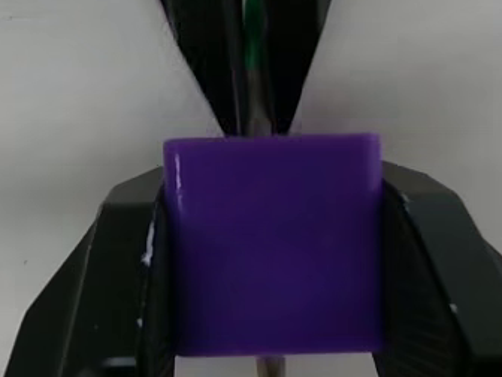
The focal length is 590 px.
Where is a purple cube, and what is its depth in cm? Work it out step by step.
Pixel: (274, 216)
Endpoints: (272, 138), (278, 353)
Apparent span = sqrt((278 - 272)^2 + (353 - 138)^2) = 215 px
Real span: about 2.8 cm
Distance from the camera = focal length * real span / apparent span = 590 * 2.8 / 215 = 7.7 cm
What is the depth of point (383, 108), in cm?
9.8
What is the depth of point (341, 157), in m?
0.08
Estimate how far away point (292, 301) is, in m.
0.08
